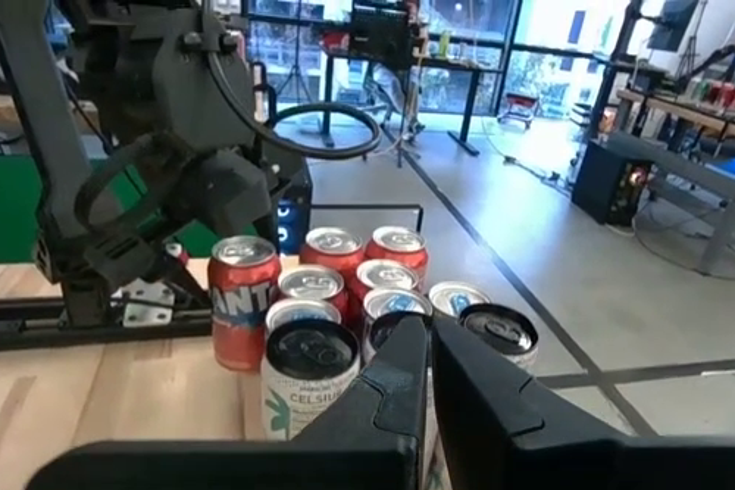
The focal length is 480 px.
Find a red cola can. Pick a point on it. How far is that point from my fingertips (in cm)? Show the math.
Where the fingertips would meet: at (438, 341), depth ≈ 10.9 cm
Red cola can: at (331, 249), depth ≈ 45.1 cm
Ahead = object depth - fingertip depth = 45.1 - 10.9 = 34.2 cm
Right of the fingertips ≈ -6.8 cm
Down from the fingertips ≈ -2.8 cm
Distance = sqrt(ahead^2 + right^2 + down^2) = sqrt(34.2^2 + (-6.8)^2 + (-2.8)^2) = 35.0 cm
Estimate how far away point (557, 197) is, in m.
3.700
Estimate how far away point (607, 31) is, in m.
4.344
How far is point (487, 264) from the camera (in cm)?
262.7
